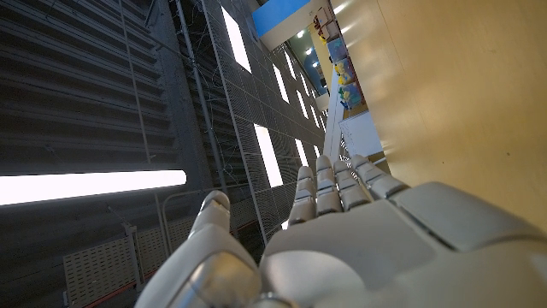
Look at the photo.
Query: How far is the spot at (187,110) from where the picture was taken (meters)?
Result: The depth is 2.595 m.
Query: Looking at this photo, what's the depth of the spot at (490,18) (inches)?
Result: 7.0 in.
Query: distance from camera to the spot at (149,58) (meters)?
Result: 2.628 m or so.
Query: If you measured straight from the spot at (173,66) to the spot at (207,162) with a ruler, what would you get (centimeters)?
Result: Estimated: 135.8 cm.
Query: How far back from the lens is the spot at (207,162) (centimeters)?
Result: Depth: 261.0 cm.
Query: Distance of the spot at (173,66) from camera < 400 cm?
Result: Yes
